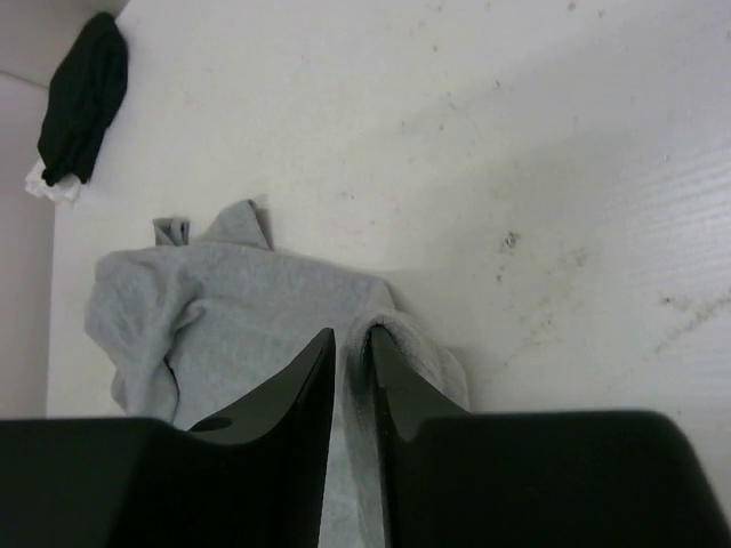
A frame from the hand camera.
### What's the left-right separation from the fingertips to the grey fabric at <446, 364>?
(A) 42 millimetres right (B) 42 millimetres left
A

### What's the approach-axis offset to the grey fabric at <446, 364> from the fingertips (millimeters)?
25 millimetres.

